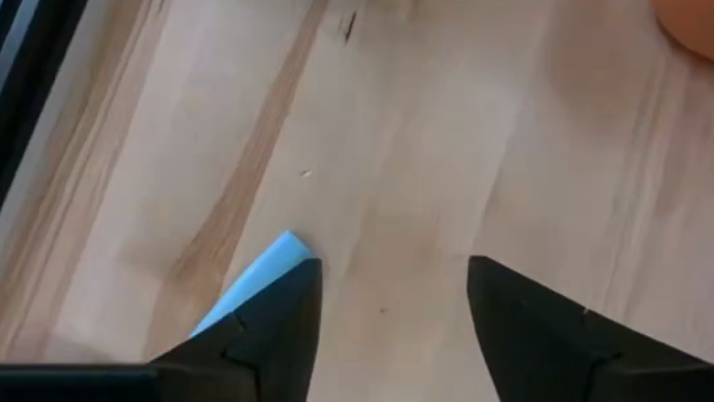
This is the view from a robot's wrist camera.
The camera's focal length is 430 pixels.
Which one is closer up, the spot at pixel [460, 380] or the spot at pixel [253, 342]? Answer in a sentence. From the camera's viewpoint, the closer of the spot at pixel [460, 380] and the spot at pixel [253, 342] is the spot at pixel [253, 342].
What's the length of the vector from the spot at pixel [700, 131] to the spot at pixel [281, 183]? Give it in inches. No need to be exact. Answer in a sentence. The vector from the spot at pixel [700, 131] to the spot at pixel [281, 183] has a length of 7in.
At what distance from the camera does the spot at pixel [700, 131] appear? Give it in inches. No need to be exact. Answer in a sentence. Judging by eye, the spot at pixel [700, 131] is 7in from the camera.
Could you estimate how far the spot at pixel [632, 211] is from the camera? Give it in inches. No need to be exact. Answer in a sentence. The depth of the spot at pixel [632, 211] is 7in.
